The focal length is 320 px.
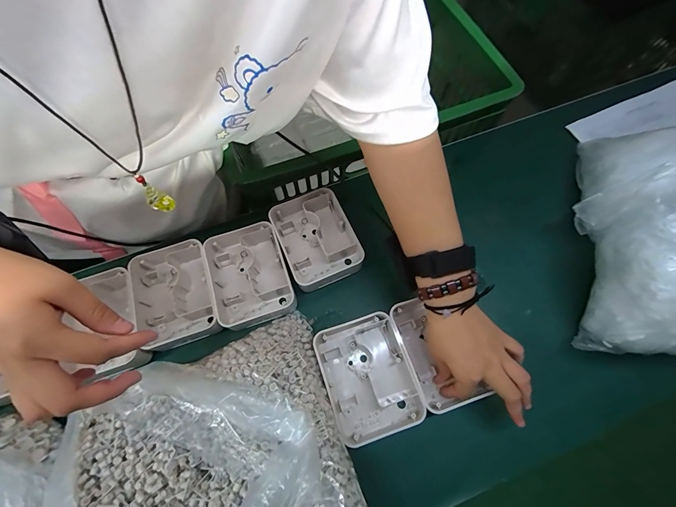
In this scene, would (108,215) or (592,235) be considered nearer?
(108,215)

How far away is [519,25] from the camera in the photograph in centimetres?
132.7

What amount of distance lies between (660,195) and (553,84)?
1.286 metres

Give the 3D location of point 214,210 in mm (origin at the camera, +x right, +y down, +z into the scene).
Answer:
(-185, -64, 470)

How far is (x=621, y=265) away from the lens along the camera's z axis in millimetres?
363

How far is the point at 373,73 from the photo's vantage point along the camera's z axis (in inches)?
9.28

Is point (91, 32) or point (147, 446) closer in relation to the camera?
point (91, 32)

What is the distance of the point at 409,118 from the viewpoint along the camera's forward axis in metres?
0.266

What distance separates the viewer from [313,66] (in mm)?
231

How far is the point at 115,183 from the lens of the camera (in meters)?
0.334

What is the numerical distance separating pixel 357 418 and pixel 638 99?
736mm

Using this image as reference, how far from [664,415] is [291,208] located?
0.544 m

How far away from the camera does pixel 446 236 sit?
0.315 metres

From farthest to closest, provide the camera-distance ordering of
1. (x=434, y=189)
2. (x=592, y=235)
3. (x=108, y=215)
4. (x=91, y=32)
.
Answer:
(x=592, y=235), (x=108, y=215), (x=434, y=189), (x=91, y=32)

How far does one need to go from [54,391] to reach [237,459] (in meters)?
0.170

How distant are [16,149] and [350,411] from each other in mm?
376

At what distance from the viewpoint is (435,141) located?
29.0 cm

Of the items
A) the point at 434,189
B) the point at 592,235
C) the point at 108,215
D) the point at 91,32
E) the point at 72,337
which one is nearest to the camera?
the point at 91,32

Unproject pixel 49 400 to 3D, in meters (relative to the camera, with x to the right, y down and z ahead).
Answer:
(-0.182, 0.093, 0.199)

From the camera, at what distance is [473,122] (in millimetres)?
532

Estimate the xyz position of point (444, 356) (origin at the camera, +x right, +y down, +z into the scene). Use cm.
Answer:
(11.3, 10.9, 33.4)

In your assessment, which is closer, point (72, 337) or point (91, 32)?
point (91, 32)

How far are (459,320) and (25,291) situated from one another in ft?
1.109
